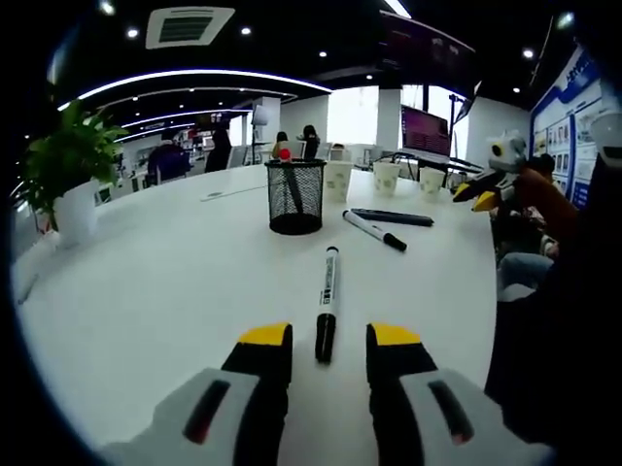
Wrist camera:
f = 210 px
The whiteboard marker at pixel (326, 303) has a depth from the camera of 15 centimeters.
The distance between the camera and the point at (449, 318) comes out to 14 centimeters.
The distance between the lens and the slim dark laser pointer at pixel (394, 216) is 34 centimeters.
